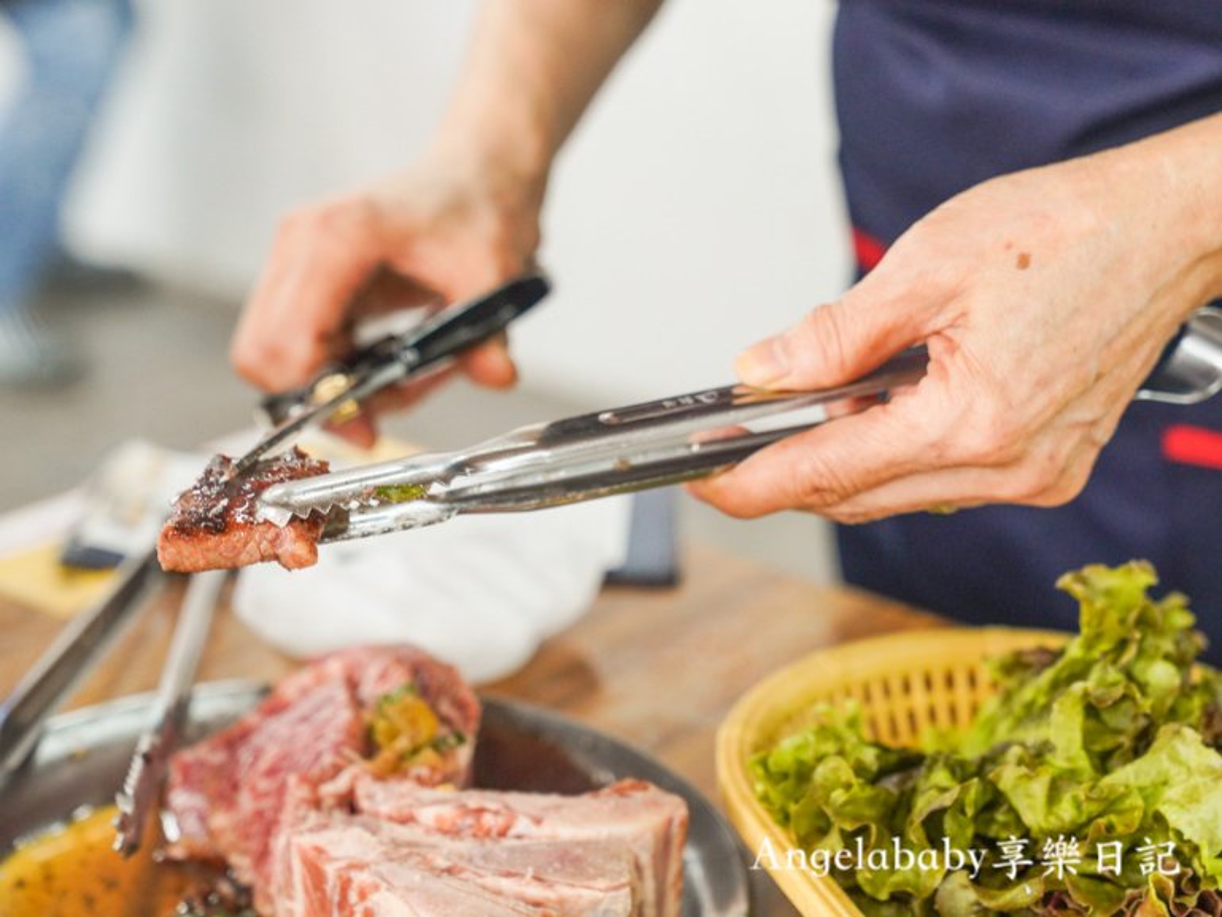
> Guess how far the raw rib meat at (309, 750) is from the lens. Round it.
58 centimetres
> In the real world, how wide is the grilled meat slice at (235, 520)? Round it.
3 centimetres
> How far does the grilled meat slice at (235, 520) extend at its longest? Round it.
6 centimetres
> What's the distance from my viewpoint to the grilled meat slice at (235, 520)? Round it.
49 centimetres
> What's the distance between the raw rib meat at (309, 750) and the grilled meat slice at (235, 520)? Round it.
12 centimetres
